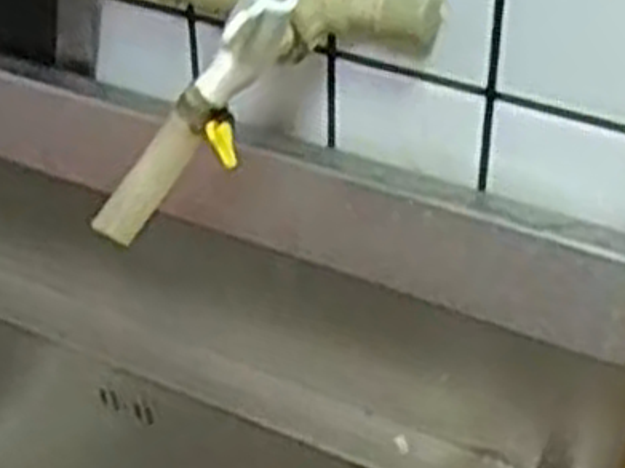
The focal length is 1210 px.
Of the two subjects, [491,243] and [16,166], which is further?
[16,166]

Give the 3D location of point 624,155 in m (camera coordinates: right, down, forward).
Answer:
(0.166, -0.042, 0.665)

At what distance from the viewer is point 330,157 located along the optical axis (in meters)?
0.762

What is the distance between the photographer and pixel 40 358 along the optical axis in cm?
106.0

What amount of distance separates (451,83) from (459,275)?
108 millimetres

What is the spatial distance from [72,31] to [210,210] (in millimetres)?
180

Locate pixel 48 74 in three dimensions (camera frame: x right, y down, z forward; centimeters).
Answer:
(-18.3, -11.1, 83.7)

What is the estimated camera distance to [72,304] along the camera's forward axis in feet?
2.935

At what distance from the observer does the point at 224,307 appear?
831mm

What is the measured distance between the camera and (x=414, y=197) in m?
0.708

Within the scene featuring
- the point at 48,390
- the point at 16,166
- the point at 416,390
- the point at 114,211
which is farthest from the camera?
the point at 48,390

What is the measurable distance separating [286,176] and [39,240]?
0.238 meters

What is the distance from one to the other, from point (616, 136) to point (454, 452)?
0.748 feet

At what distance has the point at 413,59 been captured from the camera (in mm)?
688

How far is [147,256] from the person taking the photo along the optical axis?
2.702 ft

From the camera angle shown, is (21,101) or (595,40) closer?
(595,40)

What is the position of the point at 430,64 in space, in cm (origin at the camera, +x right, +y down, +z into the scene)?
(6.5, -9.4, 68.7)

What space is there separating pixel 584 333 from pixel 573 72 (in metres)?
0.142

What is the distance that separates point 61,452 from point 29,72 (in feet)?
1.342

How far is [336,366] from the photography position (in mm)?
805

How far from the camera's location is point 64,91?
2.732 ft

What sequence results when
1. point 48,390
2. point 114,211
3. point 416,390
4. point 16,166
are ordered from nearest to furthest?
point 114,211, point 416,390, point 16,166, point 48,390

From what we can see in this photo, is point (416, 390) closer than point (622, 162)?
No
